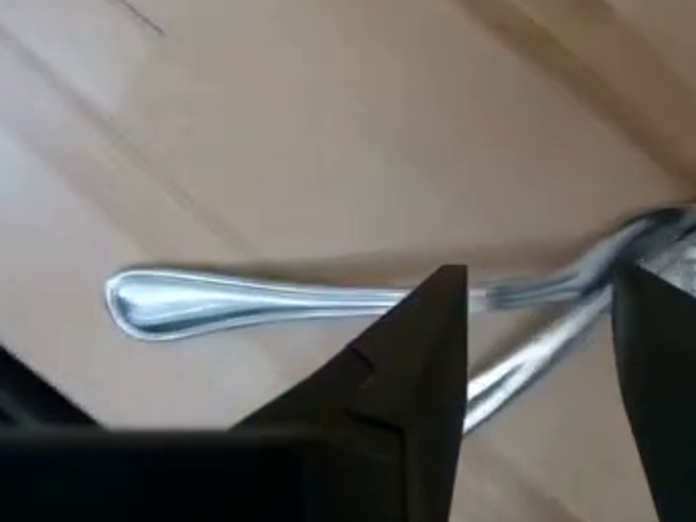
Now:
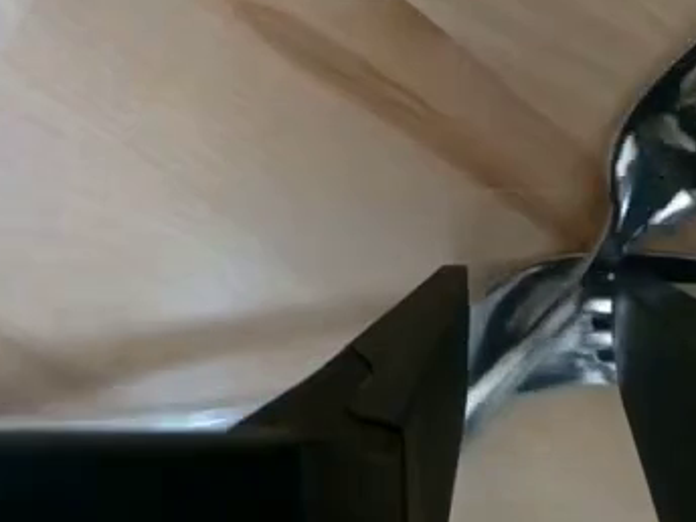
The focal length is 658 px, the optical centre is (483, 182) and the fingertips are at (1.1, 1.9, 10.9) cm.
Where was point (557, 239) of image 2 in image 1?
[682, 189]
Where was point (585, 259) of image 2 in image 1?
out of view
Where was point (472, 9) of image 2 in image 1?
out of view
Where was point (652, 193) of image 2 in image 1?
out of view
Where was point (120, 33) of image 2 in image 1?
out of view
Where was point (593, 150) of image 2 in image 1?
out of view
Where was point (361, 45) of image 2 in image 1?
[542, 17]
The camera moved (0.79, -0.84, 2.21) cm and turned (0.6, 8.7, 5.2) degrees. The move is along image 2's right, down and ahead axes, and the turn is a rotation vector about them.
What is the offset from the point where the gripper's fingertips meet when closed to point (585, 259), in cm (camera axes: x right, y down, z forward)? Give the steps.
In image 1: out of view, so can't triangulate
Estimated depth: about 11.1 cm
Right of the camera = (x - centre x) * depth / focal length = (585 - 483) * 11.1 / 658 = 1.7 cm
Down from the camera = (y - centre y) * depth / focal length = (259 - 182) * 11.1 / 658 = 1.3 cm
Offset = (right, down, depth) - fingertips = (1.7, 1.3, 11.1) - (1.1, 1.9, 10.9) = (0.6, -0.6, 0.2) cm
Between the fingers? yes
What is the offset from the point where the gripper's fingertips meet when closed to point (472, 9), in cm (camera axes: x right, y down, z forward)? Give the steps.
In image 1: out of view, so can't triangulate
Estimated depth: about 9.5 cm
Right of the camera = (x - centre x) * depth / focal length = (472 - 483) * 9.5 / 658 = -0.2 cm
Down from the camera = (y - centre y) * depth / focal length = (9 - 182) * 9.5 / 658 = -2.5 cm
Offset = (right, down, depth) - fingertips = (-0.2, -2.5, 9.5) - (1.1, 1.9, 10.9) = (-1.3, -4.4, -1.4) cm
Between the fingers? no
